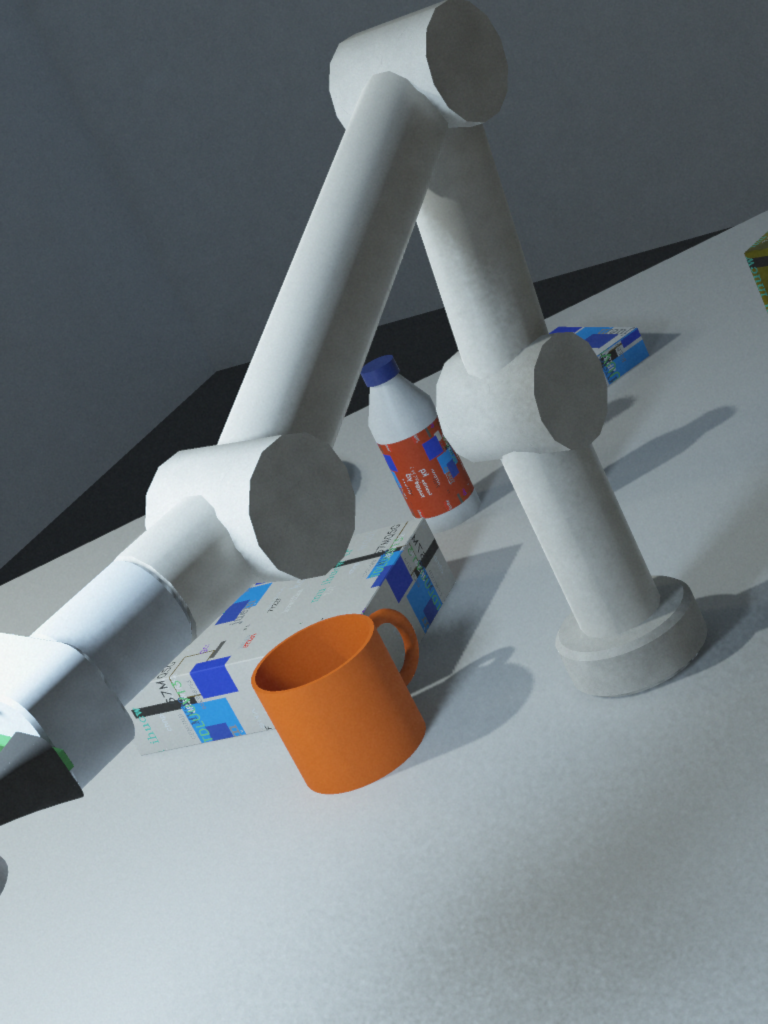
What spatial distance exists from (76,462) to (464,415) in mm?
4054

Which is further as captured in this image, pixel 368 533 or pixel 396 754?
pixel 368 533

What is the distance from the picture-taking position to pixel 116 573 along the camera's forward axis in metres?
0.823

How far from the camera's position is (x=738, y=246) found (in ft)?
5.895

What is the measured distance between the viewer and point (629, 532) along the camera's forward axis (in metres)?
1.111

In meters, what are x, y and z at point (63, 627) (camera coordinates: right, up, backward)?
(-0.144, -0.052, -0.802)

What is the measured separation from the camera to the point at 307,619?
128.6 cm

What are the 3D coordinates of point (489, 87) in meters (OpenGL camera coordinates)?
(0.060, 0.243, -1.023)

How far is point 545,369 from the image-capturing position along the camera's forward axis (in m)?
1.040

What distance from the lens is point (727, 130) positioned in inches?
173.22

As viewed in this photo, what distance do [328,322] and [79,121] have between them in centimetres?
455.3

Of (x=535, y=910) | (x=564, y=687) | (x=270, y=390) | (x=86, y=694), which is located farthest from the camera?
(x=564, y=687)

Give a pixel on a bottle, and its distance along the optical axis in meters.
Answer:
[417, 448], 1.453 meters

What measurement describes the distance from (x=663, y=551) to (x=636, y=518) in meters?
0.073

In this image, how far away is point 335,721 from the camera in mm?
1143

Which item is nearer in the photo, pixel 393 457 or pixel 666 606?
pixel 666 606

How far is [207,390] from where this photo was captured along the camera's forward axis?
5408 mm

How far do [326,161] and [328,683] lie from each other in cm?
399.0
